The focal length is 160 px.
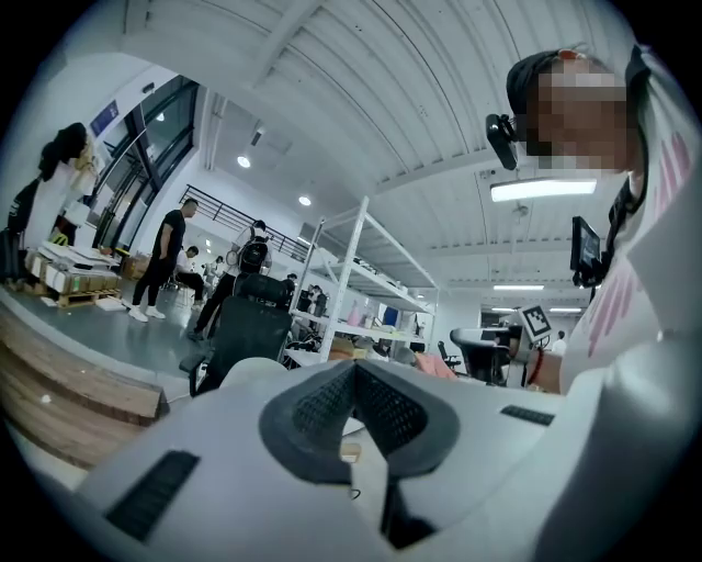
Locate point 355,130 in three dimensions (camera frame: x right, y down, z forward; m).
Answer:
(0.037, -1.591, 1.390)

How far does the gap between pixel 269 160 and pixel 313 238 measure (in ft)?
16.546

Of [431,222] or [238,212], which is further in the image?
[238,212]

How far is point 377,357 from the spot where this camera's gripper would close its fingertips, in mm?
1521

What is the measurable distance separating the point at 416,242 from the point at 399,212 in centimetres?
96.0

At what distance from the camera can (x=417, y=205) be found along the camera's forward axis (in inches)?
90.53

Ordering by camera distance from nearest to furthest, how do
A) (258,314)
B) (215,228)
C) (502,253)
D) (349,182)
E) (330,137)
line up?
(258,314)
(330,137)
(349,182)
(502,253)
(215,228)

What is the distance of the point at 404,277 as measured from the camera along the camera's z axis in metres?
2.406

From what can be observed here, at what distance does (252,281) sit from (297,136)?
5.153ft

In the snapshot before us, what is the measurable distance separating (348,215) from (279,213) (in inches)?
253.46

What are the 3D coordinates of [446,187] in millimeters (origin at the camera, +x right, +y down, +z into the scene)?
(1223, -1199, 1794)

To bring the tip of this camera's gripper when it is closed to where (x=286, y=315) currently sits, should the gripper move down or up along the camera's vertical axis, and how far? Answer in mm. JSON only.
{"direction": "down", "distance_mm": 220}

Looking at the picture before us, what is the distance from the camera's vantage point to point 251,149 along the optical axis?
12.894ft

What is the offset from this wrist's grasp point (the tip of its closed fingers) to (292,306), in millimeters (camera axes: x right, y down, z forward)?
(-530, 184, 1262)

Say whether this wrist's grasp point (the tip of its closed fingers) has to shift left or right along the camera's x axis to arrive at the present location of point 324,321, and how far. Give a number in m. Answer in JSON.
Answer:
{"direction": "left", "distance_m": 0.193}

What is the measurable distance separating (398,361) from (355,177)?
2.672 metres

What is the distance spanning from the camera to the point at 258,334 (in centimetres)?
102.8

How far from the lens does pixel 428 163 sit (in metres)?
1.563

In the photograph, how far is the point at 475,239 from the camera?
2.597 m

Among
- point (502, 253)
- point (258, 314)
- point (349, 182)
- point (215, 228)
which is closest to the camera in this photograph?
point (258, 314)

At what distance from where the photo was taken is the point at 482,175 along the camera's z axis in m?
1.425

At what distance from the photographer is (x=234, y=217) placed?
5299 millimetres

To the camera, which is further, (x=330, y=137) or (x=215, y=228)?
(x=215, y=228)

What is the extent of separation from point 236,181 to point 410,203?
6.792 m

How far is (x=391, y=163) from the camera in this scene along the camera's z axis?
171.0 centimetres

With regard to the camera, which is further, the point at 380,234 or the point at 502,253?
the point at 502,253

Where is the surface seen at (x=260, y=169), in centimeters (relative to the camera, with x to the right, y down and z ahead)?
(-327.4, -392.8, 476.9)
